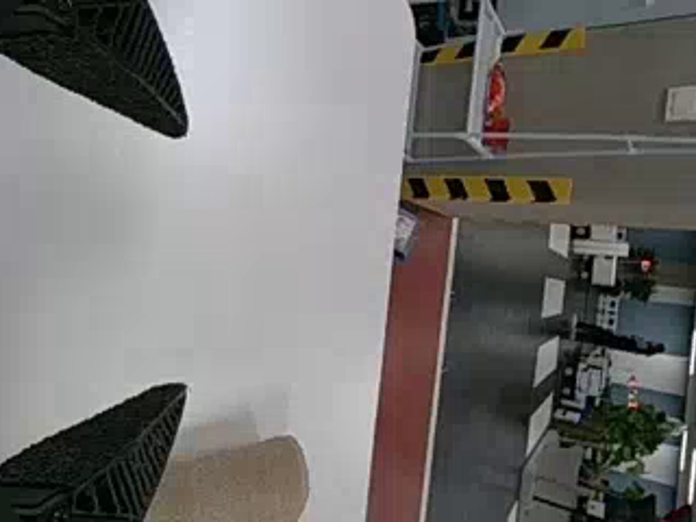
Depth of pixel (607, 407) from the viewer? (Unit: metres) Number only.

8.3

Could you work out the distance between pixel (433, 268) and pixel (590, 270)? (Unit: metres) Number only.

8.1

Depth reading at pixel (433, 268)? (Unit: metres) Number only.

2.9

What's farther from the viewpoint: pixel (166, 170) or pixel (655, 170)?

pixel (655, 170)

